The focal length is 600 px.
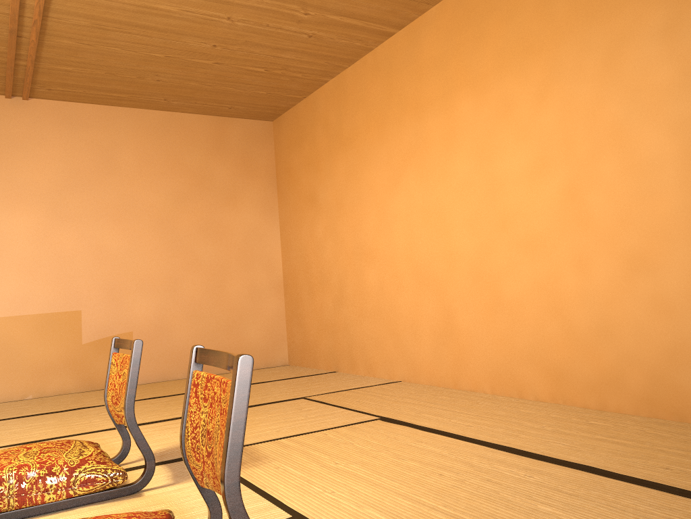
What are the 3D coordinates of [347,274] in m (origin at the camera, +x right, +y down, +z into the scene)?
(0.01, 0.03, 5.00)

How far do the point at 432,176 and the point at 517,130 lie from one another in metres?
0.77

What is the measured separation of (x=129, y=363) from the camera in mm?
2307

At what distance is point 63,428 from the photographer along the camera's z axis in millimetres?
3489

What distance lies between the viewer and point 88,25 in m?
3.84

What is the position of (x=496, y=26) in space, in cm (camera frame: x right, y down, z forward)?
(87, -142, 346)

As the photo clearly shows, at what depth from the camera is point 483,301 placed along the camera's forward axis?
3.63 m

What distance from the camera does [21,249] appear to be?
16.2ft

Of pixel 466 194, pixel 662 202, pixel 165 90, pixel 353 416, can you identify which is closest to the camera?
pixel 662 202

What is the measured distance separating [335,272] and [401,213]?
3.53 ft

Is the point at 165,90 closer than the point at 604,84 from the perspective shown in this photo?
No

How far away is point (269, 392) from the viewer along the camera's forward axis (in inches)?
169

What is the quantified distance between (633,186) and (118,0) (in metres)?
3.05

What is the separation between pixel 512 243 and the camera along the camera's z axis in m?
3.41

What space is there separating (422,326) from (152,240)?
2.73m

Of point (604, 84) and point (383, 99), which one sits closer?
point (604, 84)

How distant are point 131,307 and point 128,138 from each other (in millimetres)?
1528

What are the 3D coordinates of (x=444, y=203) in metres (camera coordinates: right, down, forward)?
(0.65, -0.45, 3.91)

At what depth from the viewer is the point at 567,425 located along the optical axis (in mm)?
2695

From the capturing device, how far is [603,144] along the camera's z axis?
2887mm

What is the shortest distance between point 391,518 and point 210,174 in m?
4.62

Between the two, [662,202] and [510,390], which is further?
[510,390]

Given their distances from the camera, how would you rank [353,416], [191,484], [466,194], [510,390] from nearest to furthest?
[191,484], [353,416], [510,390], [466,194]
